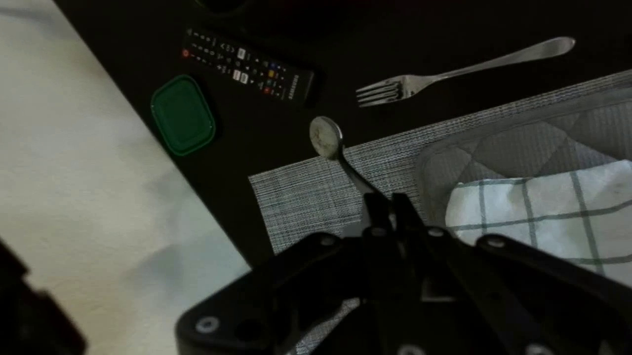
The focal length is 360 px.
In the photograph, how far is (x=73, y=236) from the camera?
360 millimetres

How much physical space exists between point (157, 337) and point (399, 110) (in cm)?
33.1

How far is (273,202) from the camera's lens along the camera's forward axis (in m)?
0.453

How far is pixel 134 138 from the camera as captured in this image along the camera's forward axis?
0.489 metres

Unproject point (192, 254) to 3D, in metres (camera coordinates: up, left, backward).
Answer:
(-0.094, 0.155, -0.448)

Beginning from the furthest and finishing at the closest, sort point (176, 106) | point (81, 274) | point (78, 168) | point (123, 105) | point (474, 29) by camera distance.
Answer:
point (123, 105)
point (176, 106)
point (78, 168)
point (81, 274)
point (474, 29)

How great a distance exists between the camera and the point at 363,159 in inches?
15.30

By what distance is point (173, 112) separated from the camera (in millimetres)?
481

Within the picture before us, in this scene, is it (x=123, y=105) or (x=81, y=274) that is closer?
(x=81, y=274)

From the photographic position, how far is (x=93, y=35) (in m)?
0.515

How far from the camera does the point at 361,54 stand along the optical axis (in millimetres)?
361

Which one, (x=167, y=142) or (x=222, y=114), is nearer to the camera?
(x=222, y=114)

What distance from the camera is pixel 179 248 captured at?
1.440ft

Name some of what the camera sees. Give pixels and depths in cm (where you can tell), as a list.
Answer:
- fork [444,74]: 33.2 cm
- remote [249,66]: 39.6 cm
- green lid [183,116]: 47.5 cm
- spoon [326,138]

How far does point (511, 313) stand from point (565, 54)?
0.293 m

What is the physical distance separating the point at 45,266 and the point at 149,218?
12.0 centimetres

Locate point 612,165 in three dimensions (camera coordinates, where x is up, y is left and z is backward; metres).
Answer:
(0.010, -0.226, -0.278)

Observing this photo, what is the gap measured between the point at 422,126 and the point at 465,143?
4.2 centimetres
